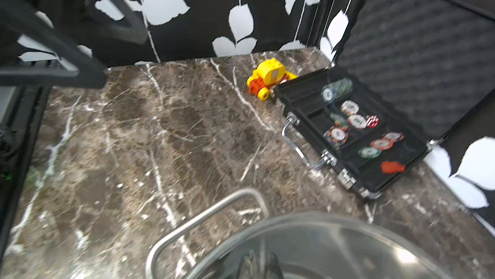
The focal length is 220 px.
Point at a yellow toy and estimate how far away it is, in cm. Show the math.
Pixel: (270, 73)
Endpoints: (248, 92), (284, 66)
Size in the image = √((284 - 248)² + (92 - 66)²) = 44 px
True size ≈ 9.9 cm
Depth = focal length · true size / size in the image = 220 · 9.9 / 44 = 49.5 cm
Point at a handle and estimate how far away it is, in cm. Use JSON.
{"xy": [180, 231], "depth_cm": 31.7}
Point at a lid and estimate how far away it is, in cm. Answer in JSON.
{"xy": [430, 50], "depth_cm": 39.9}
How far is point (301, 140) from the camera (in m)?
0.452
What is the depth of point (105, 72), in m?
0.146
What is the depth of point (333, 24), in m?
0.656
